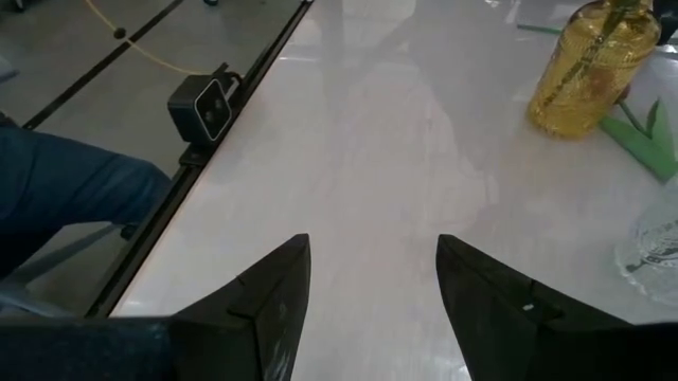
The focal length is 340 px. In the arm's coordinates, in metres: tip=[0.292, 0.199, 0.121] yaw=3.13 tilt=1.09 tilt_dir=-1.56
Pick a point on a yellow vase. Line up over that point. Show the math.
Yellow vase: at (589, 69)
Spot straight below the gripper: (373, 363)
Error right in the picture ≈ 0.182 m
Error up in the picture ≈ 0.193 m
Picture right, in the arm's axes = (cos(yaw), sin(yaw)) = (cos(3.13), sin(3.13)) = (-1.000, 0.012)
Picture up, in the arm's axes = (-sin(yaw), cos(yaw)) = (-0.012, -1.000)
Move = error right * picture right + error up * picture up = 0.182 * (-1.000, 0.012) + 0.193 * (-0.012, -1.000) = (-0.184, -0.191) m
Target = tip + move = (0.292, 0.199) + (-0.184, -0.191) = (0.108, 0.008) m
Length of the move = sqrt((-0.184)^2 + (-0.191)^2) = 0.265 m
Already lined up (within 0.02 m)? 0.265 >= 0.02, so no
